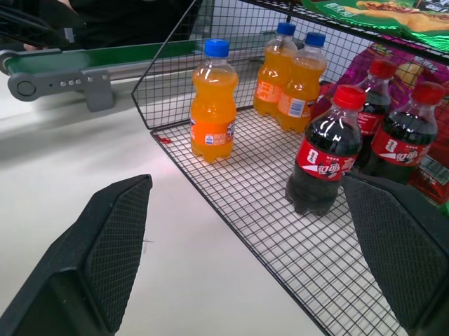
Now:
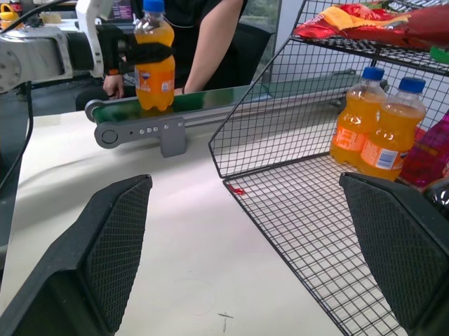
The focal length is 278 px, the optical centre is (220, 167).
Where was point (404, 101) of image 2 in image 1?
[310, 54]
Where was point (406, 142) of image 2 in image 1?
[312, 92]
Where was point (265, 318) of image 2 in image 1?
[182, 239]
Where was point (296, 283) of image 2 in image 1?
[211, 212]
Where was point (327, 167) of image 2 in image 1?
[250, 118]
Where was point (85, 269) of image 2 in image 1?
on the gripper
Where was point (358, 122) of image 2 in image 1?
[275, 75]
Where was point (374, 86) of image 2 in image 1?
[287, 41]
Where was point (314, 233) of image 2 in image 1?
[232, 172]
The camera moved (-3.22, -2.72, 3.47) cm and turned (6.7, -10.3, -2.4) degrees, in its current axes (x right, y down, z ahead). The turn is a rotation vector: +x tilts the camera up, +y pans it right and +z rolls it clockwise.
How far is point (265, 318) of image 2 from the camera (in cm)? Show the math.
Match in image 1: (182, 239)
Lens distortion: small
Corrected for the turn = (182, 239) rotated by (-6.7, 10.3, 2.4) degrees = (228, 273)
Disparity in y = 273 − 318 = -45 px
Pixels from centre = 273 − 167 = 106 px
Depth = (focal length × move down − pixels from centre × move ahead) ÷ disparity = (278 × (-2.72) − 106 × 3.47) ÷ (-45) = (-756.16 − 367.82) ÷ (-45) = -1123.98 ÷ (-45) = 25.0 cm
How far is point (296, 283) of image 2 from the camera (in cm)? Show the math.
Match in image 1: (211, 212)
Lens distortion: small
Corrected for the turn = (211, 212) rotated by (-6.7, 10.3, 2.4) degrees = (259, 248)
Disparity in x = 259 − 296 = -37 px
Pixels from centre = 259 − 220 = 39 px
Depth = (focal length × move right − pixels from centre × move ahead) ÷ disparity = (278 × (-3.22) − 39 × 3.47) ÷ (-37) = (-895.16 − 135.33) ÷ (-37) = -1030.49 ÷ (-37) = 27.9 cm
